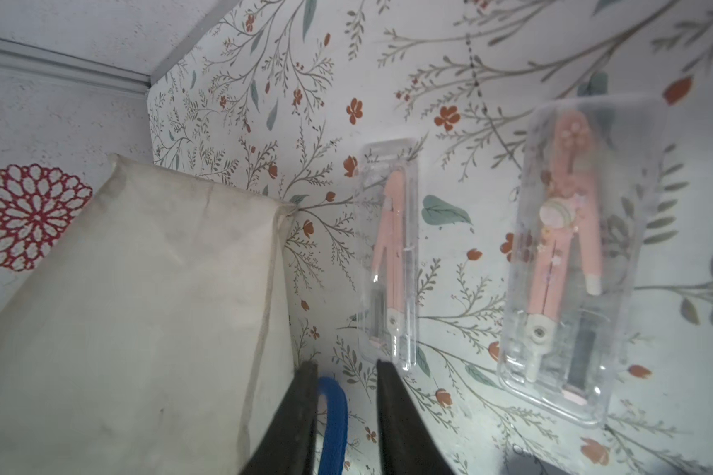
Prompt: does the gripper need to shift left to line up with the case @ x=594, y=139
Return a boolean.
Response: false

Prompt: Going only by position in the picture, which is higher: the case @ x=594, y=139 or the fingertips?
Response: The case @ x=594, y=139 is higher in the picture.

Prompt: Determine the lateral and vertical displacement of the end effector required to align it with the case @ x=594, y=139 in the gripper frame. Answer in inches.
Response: You'd move 4.5 in to the right and 2.5 in up.

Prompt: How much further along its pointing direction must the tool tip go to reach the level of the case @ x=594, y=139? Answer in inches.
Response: Close to 2.7 in.

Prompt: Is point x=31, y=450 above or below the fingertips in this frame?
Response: Point x=31, y=450 appears below the fingertips in the frame.

